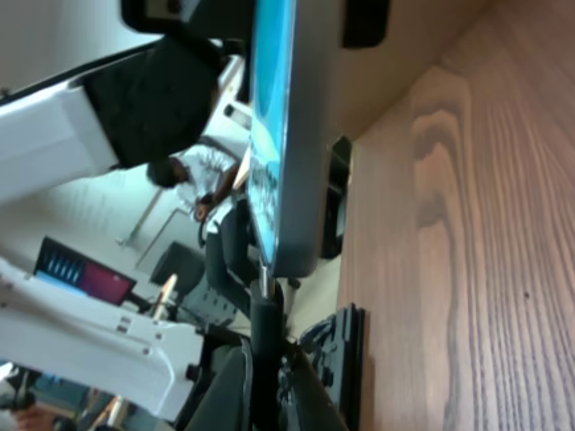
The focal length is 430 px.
Prompt: Determine whether point (413, 398) is located at a distance greater than 20 inches from the camera. (yes/no)
Response: no

Prompt: Estimate depth: point (526, 286). Give it in inches.
Response: 12.6 inches

Prompt: Using depth, how far is point (126, 105) from point (526, 286) (inches)?
Response: 11.8 inches

